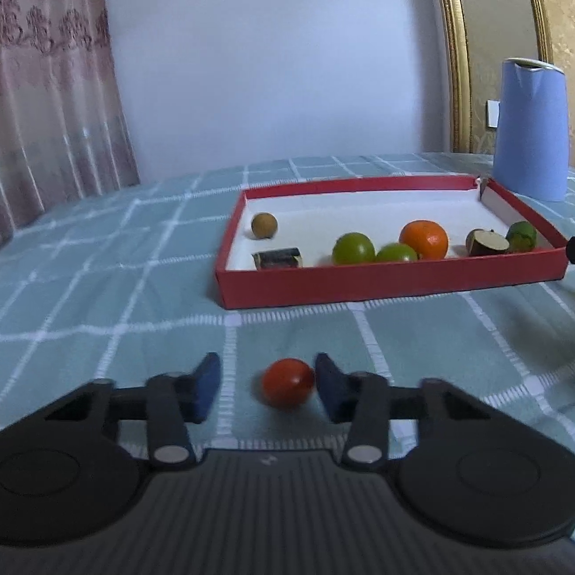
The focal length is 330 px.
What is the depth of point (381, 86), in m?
0.91
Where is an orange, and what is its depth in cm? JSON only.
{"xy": [426, 236], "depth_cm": 24.3}
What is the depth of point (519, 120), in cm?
36.1
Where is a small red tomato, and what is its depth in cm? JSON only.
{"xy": [289, 380], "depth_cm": 15.8}
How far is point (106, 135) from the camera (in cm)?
113.8
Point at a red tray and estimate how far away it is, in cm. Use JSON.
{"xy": [313, 218], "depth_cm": 36.0}
